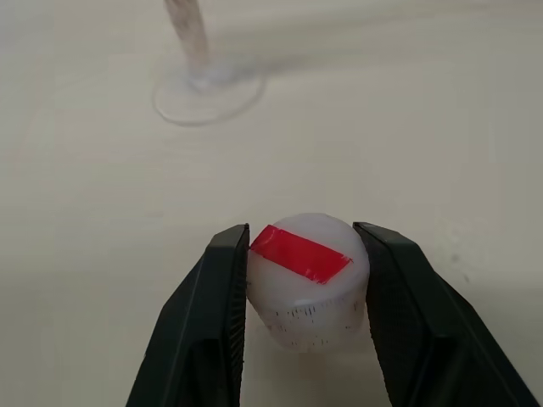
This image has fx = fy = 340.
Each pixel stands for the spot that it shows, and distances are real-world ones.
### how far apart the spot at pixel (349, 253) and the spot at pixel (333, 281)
9 mm.

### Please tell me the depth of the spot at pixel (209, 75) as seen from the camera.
208 mm.

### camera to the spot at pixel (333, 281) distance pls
76 mm.

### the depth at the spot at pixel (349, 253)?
81 mm.

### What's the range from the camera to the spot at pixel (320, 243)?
83 mm.

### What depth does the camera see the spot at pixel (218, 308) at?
63 mm.

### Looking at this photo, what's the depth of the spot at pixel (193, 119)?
193 mm.

